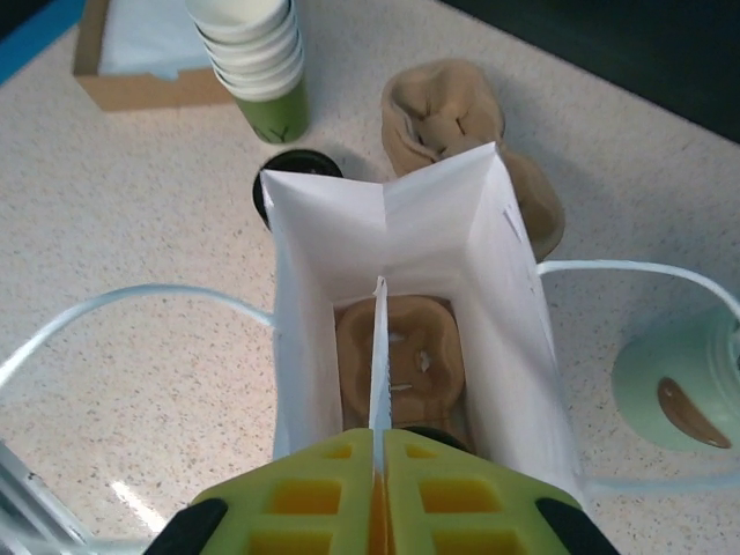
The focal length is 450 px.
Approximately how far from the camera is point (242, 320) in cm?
45.4

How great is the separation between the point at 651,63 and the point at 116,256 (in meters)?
0.618

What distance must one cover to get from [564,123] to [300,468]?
548mm

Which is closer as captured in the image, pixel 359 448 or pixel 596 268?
pixel 359 448

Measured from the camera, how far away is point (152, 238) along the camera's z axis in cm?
49.0

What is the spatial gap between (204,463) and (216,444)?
0.062 ft

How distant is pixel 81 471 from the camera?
1.347 feet

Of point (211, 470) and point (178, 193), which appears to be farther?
point (178, 193)

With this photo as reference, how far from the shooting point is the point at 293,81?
0.427 m

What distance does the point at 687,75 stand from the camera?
18.78 inches

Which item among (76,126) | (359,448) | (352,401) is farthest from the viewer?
(76,126)

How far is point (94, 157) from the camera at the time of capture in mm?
529

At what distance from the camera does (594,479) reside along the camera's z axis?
0.393 m

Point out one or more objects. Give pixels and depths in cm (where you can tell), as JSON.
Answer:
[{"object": "brown pulp carrier", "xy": [416, 353], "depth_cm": 42.8}, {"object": "thin white wrapped straw", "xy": [378, 347]}]

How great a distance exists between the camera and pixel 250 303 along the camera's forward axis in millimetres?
460

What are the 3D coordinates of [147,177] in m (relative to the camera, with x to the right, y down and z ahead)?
(-0.258, -0.120, 0.517)

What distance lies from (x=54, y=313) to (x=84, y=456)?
152mm

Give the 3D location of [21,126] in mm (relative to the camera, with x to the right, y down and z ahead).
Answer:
(-430, -191, 549)
